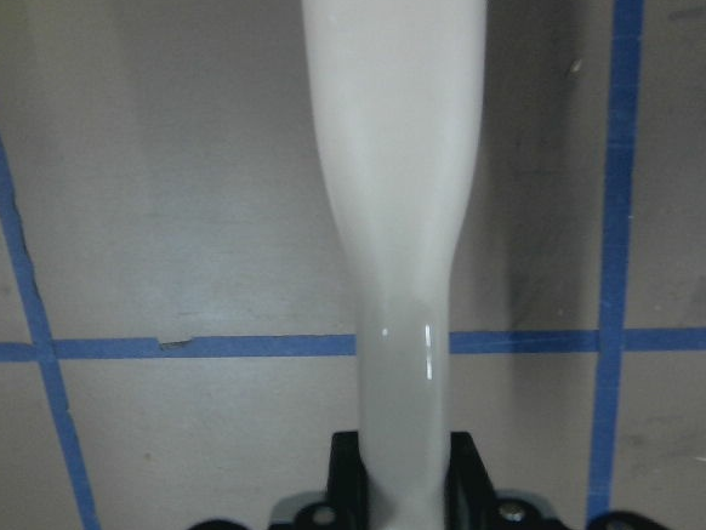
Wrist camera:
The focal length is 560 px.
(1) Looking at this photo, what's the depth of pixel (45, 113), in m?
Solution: The range from the camera to pixel (45, 113) is 0.221 meters.
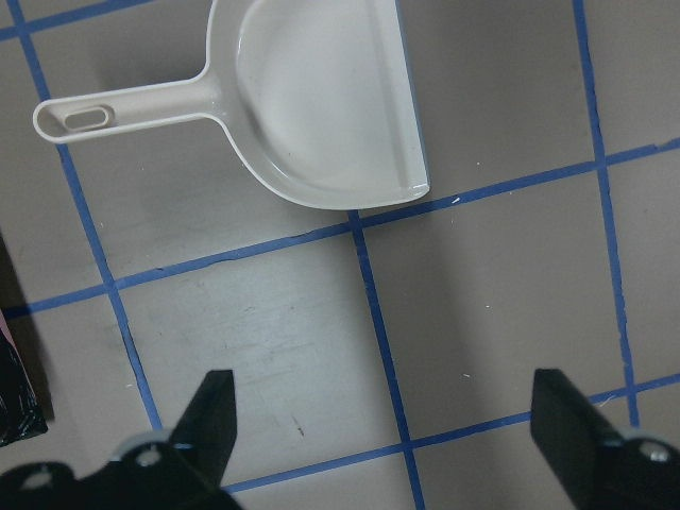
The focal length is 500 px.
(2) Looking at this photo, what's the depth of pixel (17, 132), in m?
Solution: The range from the camera to pixel (17, 132) is 0.437 meters.
